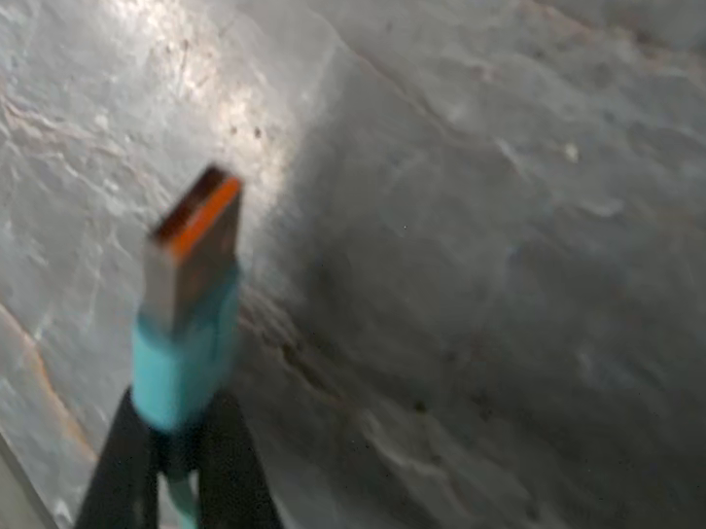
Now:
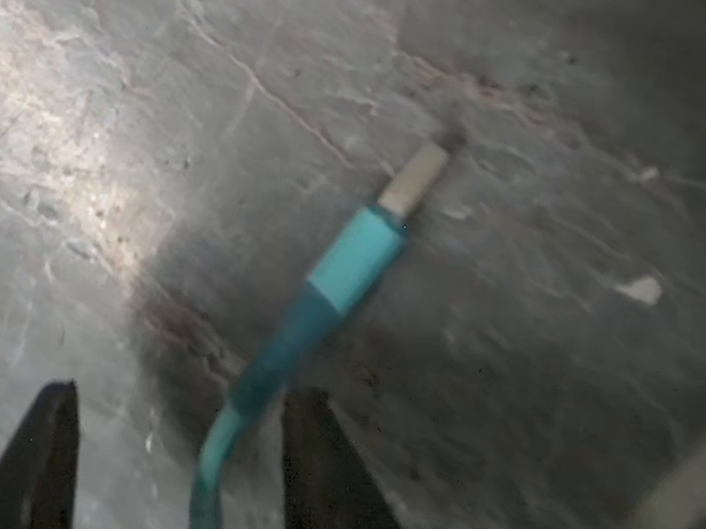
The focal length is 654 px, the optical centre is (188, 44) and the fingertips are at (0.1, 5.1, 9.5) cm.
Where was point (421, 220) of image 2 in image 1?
[549, 215]
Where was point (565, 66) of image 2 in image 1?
out of view
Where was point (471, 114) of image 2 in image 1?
[624, 81]
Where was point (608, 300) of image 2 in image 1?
out of view
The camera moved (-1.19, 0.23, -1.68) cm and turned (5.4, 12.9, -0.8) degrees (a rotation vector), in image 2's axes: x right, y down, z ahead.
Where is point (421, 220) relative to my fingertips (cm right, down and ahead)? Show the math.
Match in image 1: (549, 215)
Lens distortion: small
With the camera's turn undone = (549, 215) rotated by (-5.4, -12.9, 0.8) degrees = (380, 268)
Disparity in y = 268 - 220 = 48 px
Pixels from centre = 268 - 44 = 224 px
Depth = (focal length * move down - pixels from centre * move ahead) / disparity = (654 * 0.23 - 224 * (-1.68)) / 48 = (150.42 - (-376.32)) / 48 = 526.74 / 48 = 11.0 cm
Right of the camera: about 3.9 cm
Down from the camera: about 2.8 cm
From the fingertips = (right, down, depth) - fingertips = (3.9, 2.8, 11.0) - (0.1, 5.1, 9.5) = (3.8, -2.3, 1.5) cm
Would closing now pinch that exact spot? no
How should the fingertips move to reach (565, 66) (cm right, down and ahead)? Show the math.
Match in image 1: out of view, so can't triangulate
Depth: about 10.3 cm
Right of the camera = (x - centre x) * depth / focal length = (565 - 188) * 10.3 / 654 = 5.9 cm
Down from the camera = (y - centre y) * depth / focal length = (66 - 44) * 10.3 / 654 = 0.3 cm
From the fingertips = (right, down, depth) - fingertips = (5.9, 0.3, 10.3) - (0.1, 5.1, 9.5) = (5.8, -4.8, 0.8) cm
Would closing now pinch that exact spot? no
